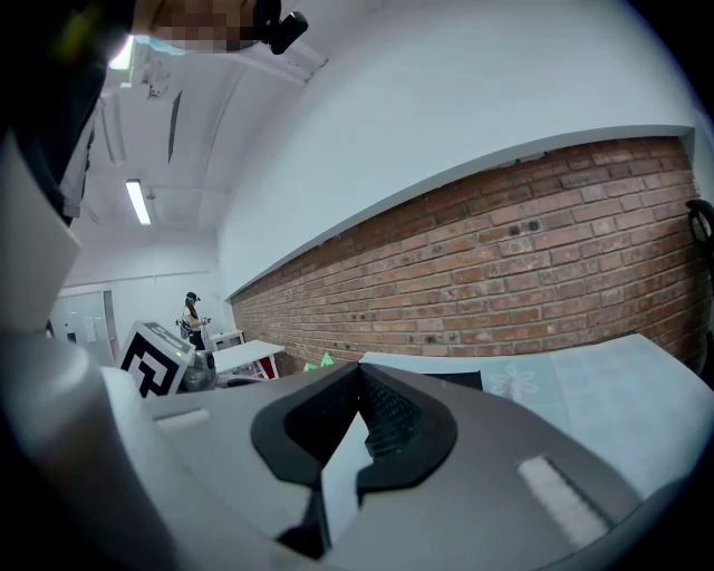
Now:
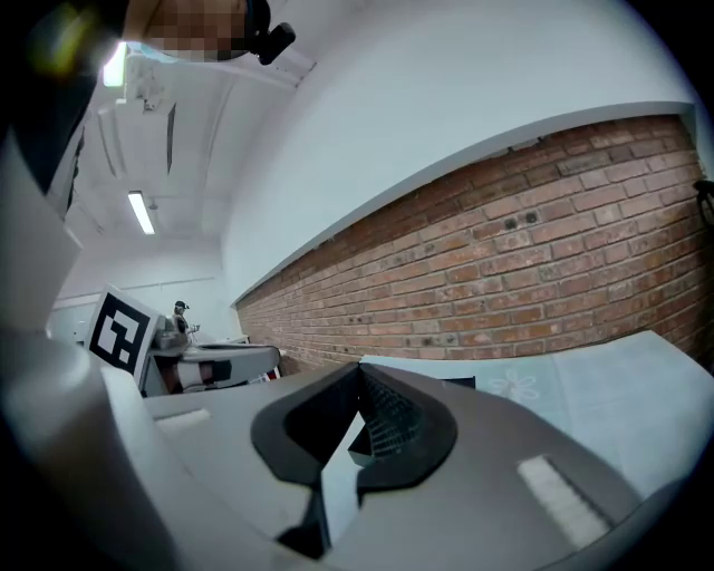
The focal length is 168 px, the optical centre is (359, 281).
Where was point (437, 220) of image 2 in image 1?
[445, 223]
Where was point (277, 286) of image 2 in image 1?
[276, 281]
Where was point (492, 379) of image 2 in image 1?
[493, 375]
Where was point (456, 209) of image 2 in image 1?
[464, 213]
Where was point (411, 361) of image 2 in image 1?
[413, 359]
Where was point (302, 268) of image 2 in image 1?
[305, 264]
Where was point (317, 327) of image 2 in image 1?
[318, 323]
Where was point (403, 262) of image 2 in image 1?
[410, 262]
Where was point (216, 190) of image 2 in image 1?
[216, 182]
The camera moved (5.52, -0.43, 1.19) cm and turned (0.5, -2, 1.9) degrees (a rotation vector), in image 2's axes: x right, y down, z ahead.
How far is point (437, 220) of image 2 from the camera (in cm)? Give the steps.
In image 1: (445, 223)
Lens distortion: too large to triangulate
Estimated depth ≈ 55.2 cm
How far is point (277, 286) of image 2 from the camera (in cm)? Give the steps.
In image 1: (276, 281)
Lens distortion: small
Without the rotation = (276, 281) rotated by (-0.5, 2, -1.9) degrees = (283, 285)
Parallax in x = 283 - 277 = 6 px, too small to triangulate
Estimated depth ≈ 149.9 cm
